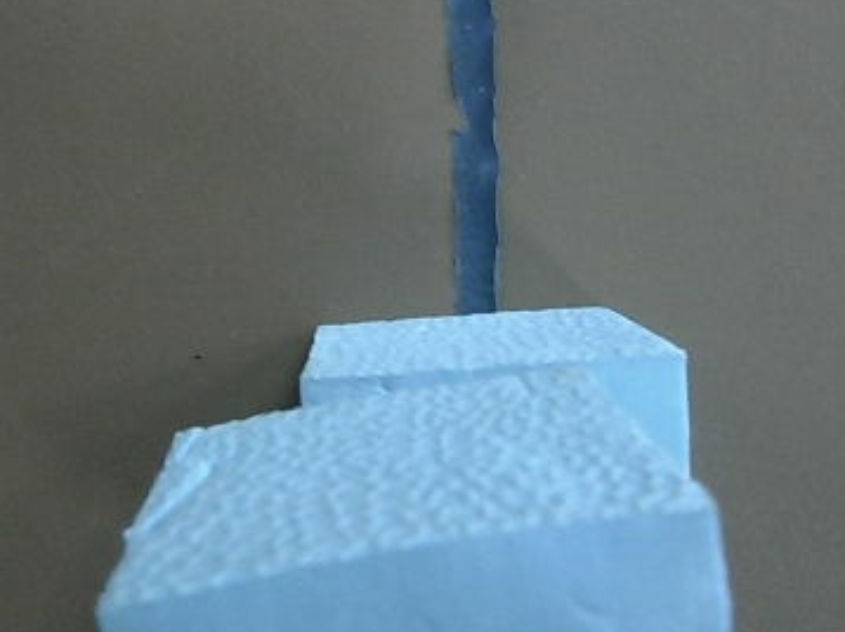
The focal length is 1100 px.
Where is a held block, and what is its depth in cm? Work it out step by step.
Pixel: (430, 590)
Endpoints: (116, 573), (723, 573)
Apparent size = 723 - 116 = 607 px
True size ≈ 6.1 cm
Distance from the camera = focal length * true size / apparent size = 1100 * 6.1 / 607 = 11.1 cm
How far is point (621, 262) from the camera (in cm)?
22.9
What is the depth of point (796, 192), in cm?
22.9
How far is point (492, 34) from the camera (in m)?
0.227
